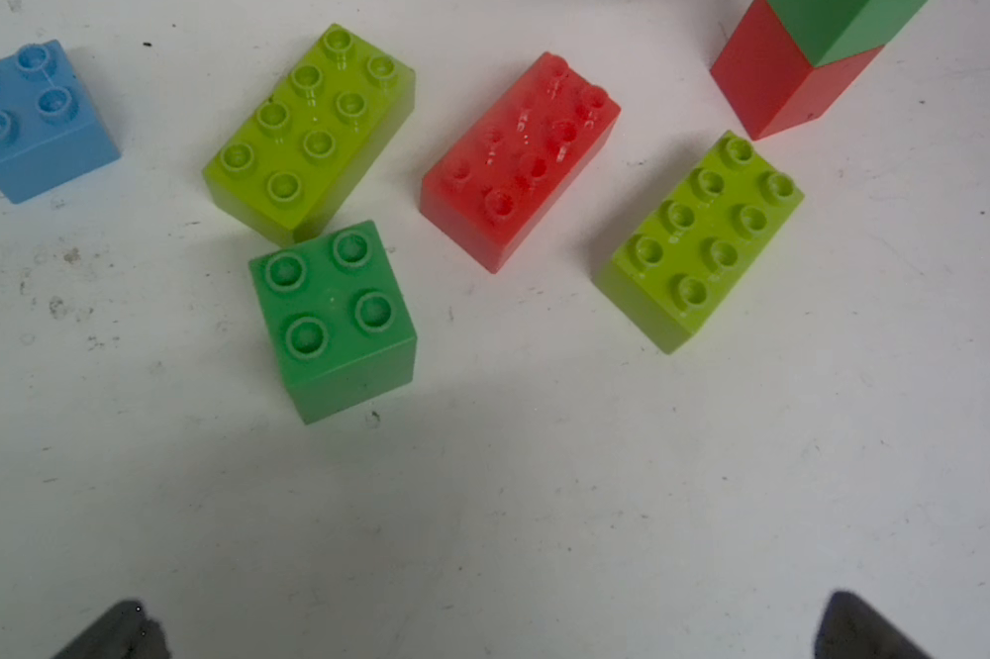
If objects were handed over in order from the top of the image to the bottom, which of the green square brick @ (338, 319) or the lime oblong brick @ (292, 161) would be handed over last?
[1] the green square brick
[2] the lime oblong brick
1

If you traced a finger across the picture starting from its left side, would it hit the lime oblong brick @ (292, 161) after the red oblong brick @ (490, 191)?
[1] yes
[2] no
2

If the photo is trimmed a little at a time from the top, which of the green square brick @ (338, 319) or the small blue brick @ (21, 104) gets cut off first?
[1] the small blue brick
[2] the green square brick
1

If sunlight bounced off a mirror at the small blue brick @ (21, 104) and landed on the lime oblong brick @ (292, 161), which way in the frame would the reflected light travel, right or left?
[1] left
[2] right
2

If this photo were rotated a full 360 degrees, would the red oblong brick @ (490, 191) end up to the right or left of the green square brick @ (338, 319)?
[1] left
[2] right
2

